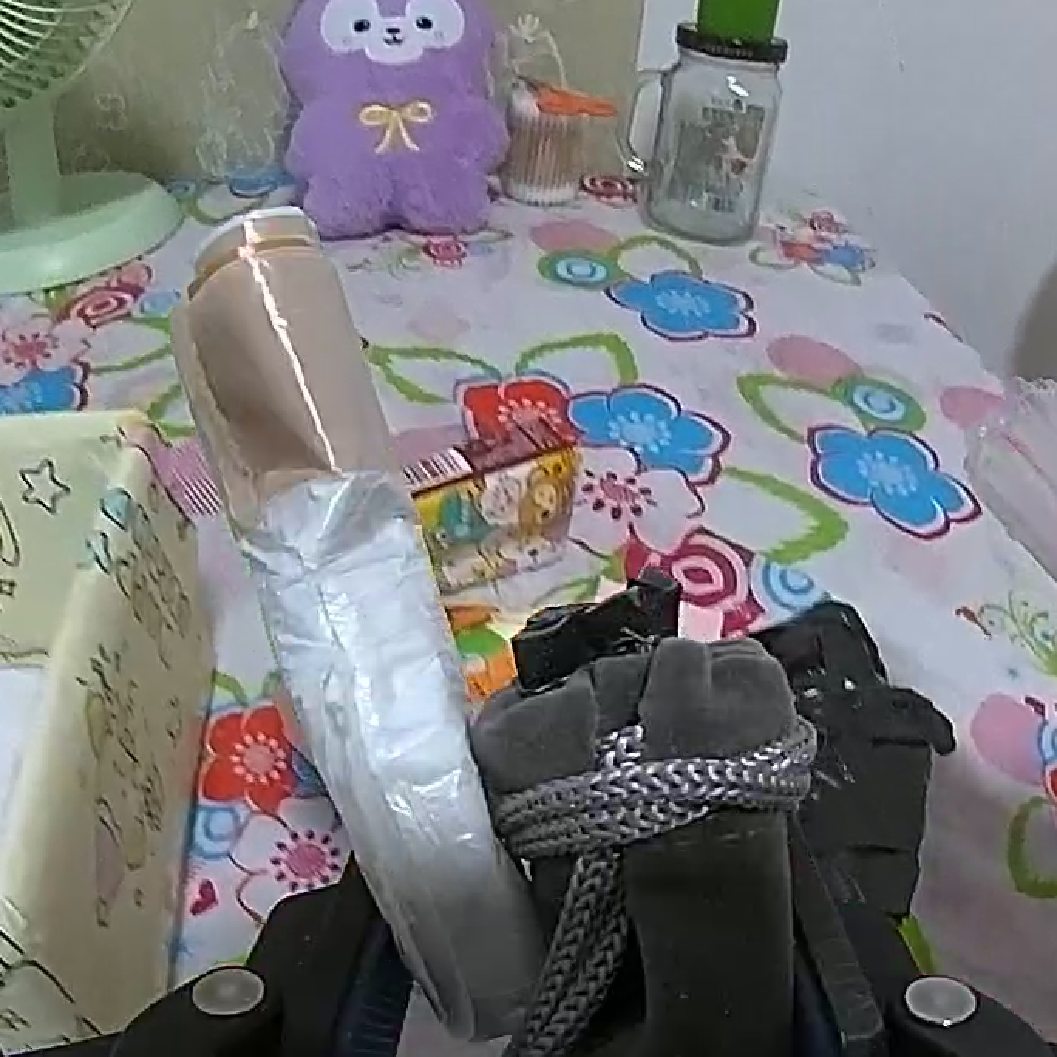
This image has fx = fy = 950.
Q: Which is the more compact object in reality, the long plastic-wrapped roll at pixel 294,428 or the purple plush toy at pixel 388,51?
A: the long plastic-wrapped roll
Q: Does the long plastic-wrapped roll at pixel 294,428 need to be pushed right or left to be horizontally centred in the photo?
A: right
Q: Looking from the long plastic-wrapped roll at pixel 294,428 in the image, is the purple plush toy at pixel 388,51 up or down?
A: up
Q: Does the purple plush toy at pixel 388,51 have to move farther from or closer to the camera to get to the long plastic-wrapped roll at pixel 294,428?
A: closer
